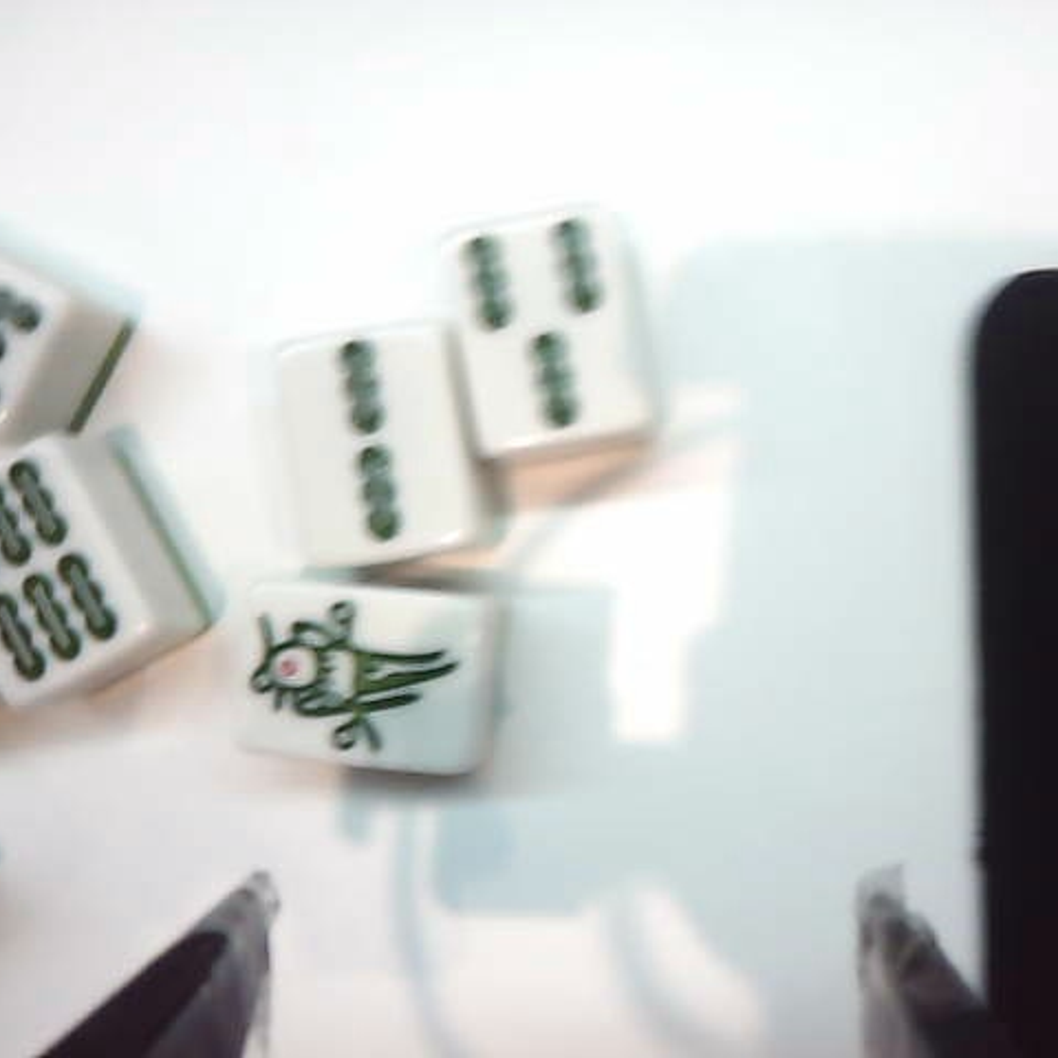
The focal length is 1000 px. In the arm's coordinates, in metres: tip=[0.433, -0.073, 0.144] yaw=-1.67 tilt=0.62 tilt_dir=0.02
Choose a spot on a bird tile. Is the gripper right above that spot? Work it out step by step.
Bird tile: pixel (362, 675)
Going straight down, the gripper lands at: (647, 778)
Error right in the image ≈ -0.050 m
Error up in the image ≈ 0.019 m
Image right, in the arm's axes = (cos(yaw), sin(yaw)) = (cos(-1.67), sin(-1.67)) = (-0.099, -0.995)
Image up, in the arm's axes = (-sin(yaw), cos(yaw)) = (0.995, -0.099)
Move = error right * image right + error up * image up = -0.050 * (-0.099, -0.995) + 0.019 * (0.995, -0.099) = (0.024, 0.048) m
Goal = tip + move = (0.433, -0.073) + (0.024, 0.048) = (0.457, -0.025) m
Distance to move = sqrt(0.024^2 + 0.048^2) = 0.054 m
Lined up (within 0.02 m)? 0.054 >= 0.02, so no
